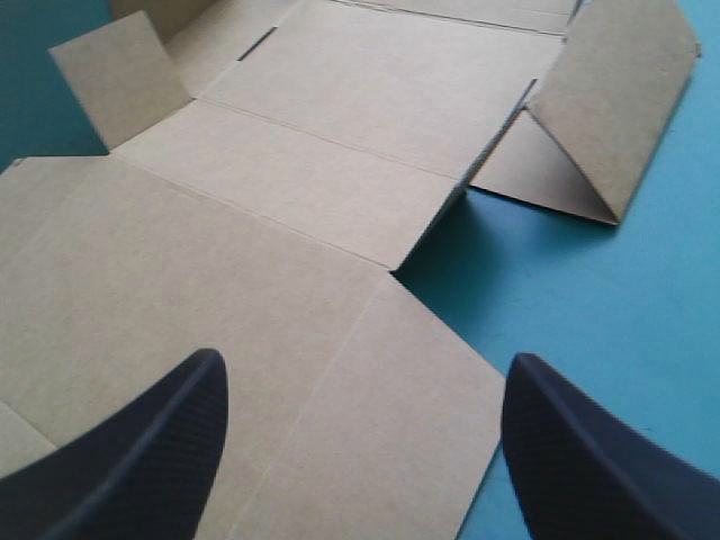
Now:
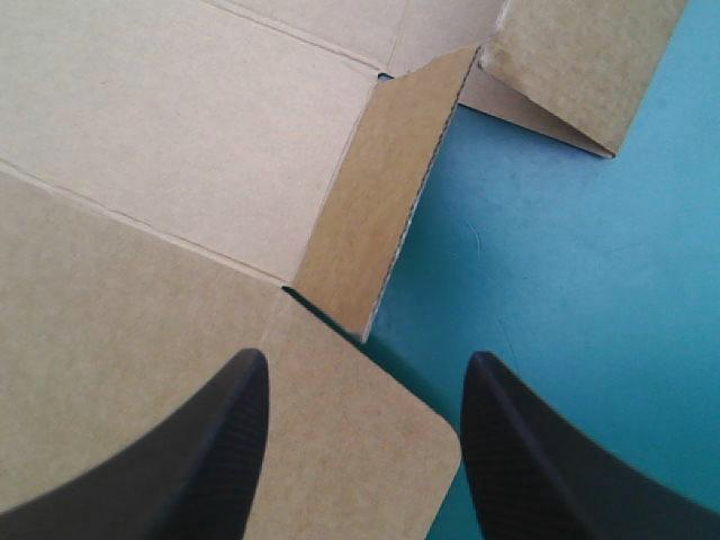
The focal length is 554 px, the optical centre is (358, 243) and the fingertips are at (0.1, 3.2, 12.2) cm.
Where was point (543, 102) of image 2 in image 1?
[568, 147]
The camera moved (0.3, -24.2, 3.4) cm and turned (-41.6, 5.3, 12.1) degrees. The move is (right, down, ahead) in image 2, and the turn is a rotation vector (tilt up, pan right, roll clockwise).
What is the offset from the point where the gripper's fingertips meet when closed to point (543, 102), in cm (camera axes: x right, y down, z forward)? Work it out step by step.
Match in image 1: (568, 147)
Lens distortion: small
Corrected for the turn = (568, 147) rotated by (41.6, -5.3, -12.1) degrees = (520, -509)
Disparity in y = -509 - 102 = -611 px
Pixels from centre = -509 - 243 = -752 px
Depth = (focal length · move down - pixels from centre · move ahead) / disparity = (554 · (-24.2) - (-752) · 3.4) / (-611) = (-13406.8 - (-2556.8)) / (-611) = -10850 / (-611) = 17.8 cm
Right of the camera = (x - centre x) · depth / focal length = (543 - 358) · 17.8 / 554 = 5.9 cm
Down from the camera = (y - centre y) · depth / focal length = (102 - 243) · 17.8 / 554 = -4.5 cm
From the fingertips = (right, down, depth) - fingertips = (5.9, -4.5, 17.8) - (0.1, 3.2, 12.2) = (5.8, -7.7, 5.6) cm
Would the fingertips close on that exact spot? no
